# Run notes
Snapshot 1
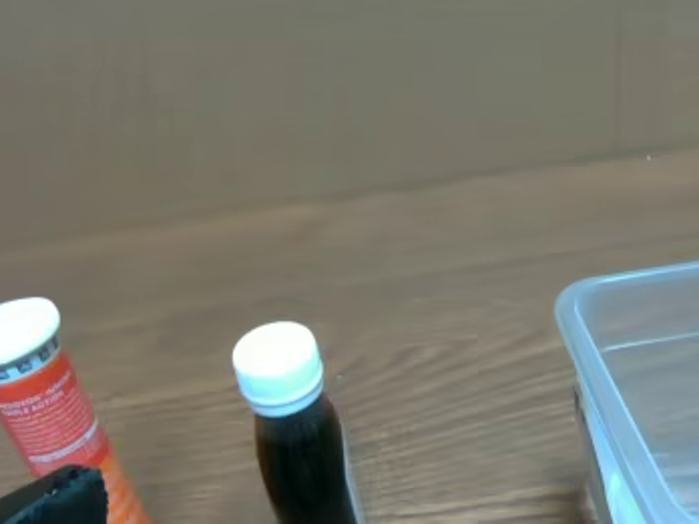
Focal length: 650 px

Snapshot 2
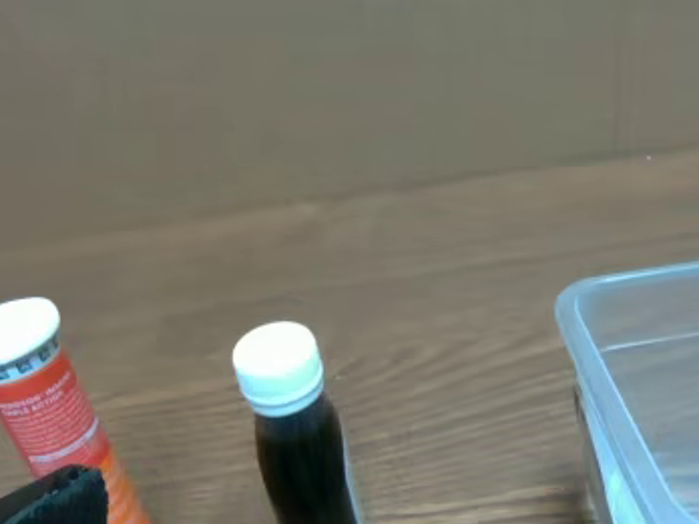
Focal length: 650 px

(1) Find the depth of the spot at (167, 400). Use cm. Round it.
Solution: 40cm
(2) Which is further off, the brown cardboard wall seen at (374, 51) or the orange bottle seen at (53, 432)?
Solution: The brown cardboard wall
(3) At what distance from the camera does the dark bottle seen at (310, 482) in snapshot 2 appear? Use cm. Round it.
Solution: 23cm
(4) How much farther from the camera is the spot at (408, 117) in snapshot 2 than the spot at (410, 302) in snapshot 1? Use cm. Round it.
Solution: 15cm
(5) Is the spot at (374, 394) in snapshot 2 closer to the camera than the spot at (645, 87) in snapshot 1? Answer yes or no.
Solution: Yes
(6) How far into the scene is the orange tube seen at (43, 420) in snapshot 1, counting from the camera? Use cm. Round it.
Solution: 23cm
